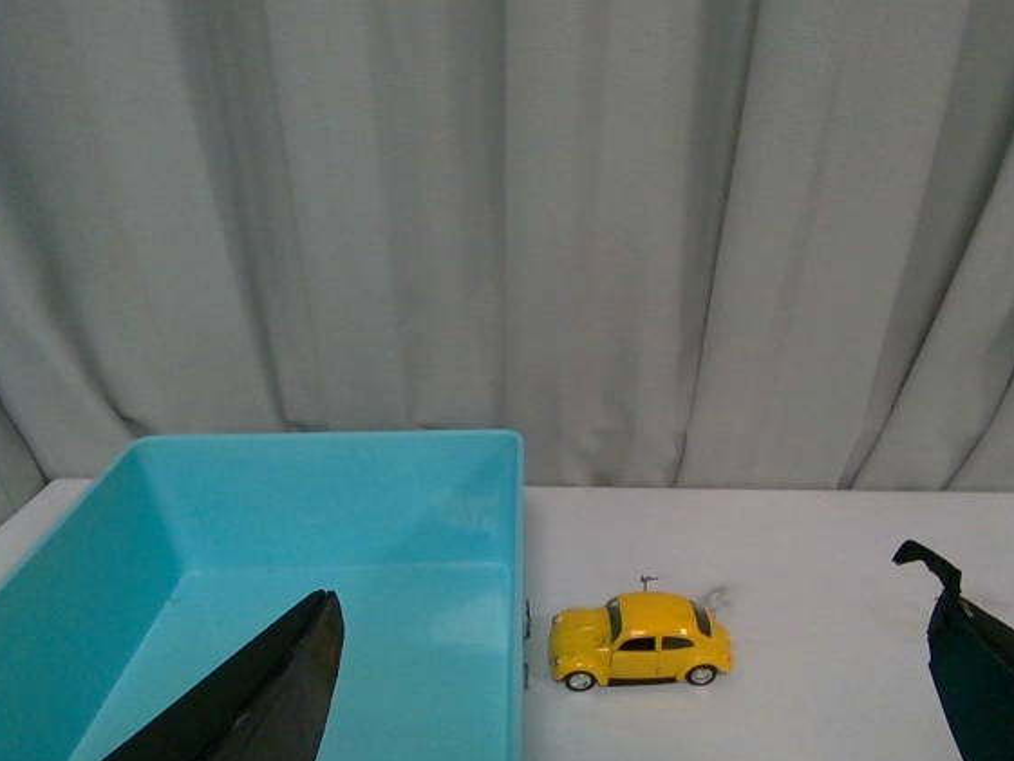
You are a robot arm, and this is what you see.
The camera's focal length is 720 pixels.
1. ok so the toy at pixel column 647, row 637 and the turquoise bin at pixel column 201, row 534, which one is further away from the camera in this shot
The turquoise bin
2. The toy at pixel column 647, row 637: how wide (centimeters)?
4.9 centimetres
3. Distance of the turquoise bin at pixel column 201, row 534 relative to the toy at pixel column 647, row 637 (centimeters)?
30.0 centimetres
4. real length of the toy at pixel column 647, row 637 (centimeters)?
10.1 centimetres
